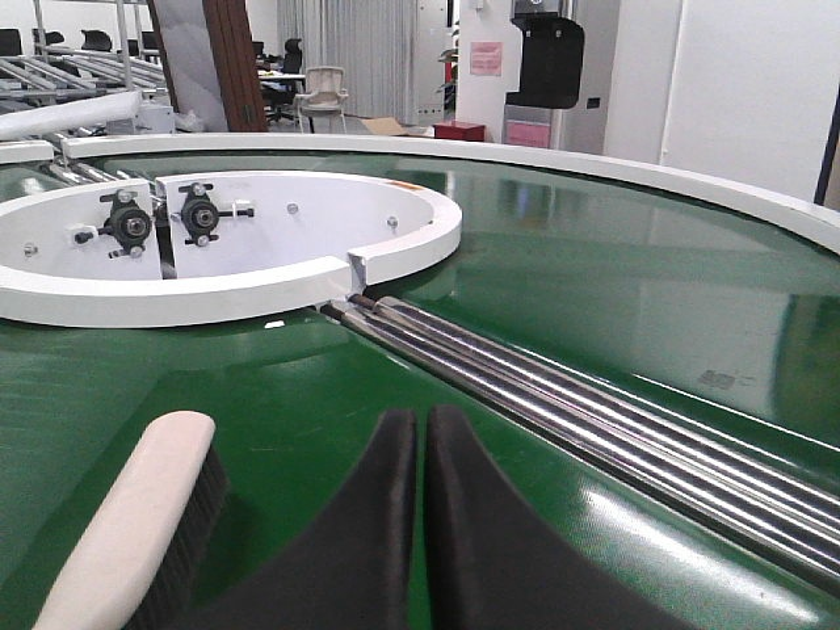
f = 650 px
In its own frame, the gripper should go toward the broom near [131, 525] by 4.7in to the left and 4.6in down.
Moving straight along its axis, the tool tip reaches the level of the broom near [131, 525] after 4.7in.
